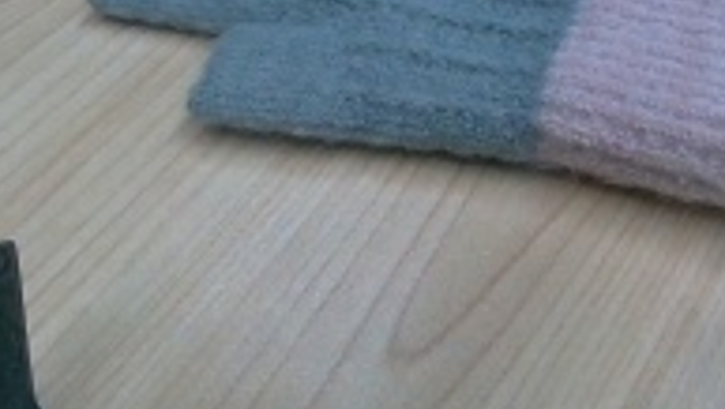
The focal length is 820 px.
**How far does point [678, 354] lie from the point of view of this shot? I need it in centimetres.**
Its depth is about 12.5 centimetres.

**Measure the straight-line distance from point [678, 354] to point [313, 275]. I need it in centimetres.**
Straight line: 5.9 centimetres.

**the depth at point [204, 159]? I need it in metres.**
Around 0.155 metres.

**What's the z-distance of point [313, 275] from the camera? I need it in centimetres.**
I'd estimate 13.7 centimetres.

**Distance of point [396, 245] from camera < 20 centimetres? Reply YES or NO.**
YES

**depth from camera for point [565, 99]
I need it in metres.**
Point [565, 99] sits about 0.140 metres away.

